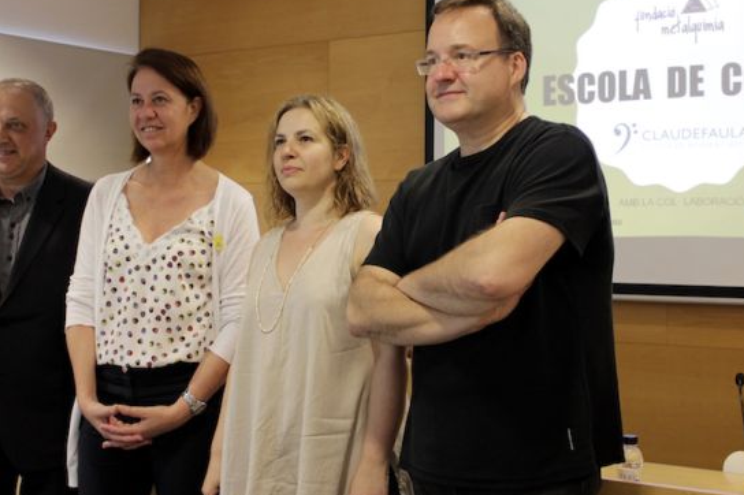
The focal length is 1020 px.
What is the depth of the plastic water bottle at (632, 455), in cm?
259.2
